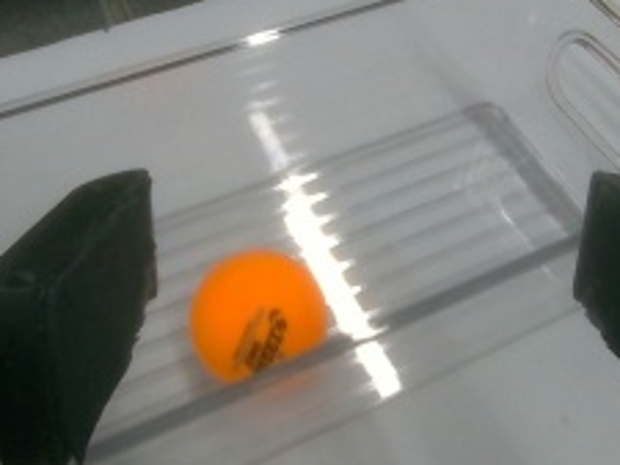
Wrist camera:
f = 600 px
**Question:** What would you say the width of the orange ball is? Roughly is fine.
**Answer:** 4cm.

**Question:** In this picture, how far from the camera is the orange ball? Roughly is fine.
**Answer:** 16cm.

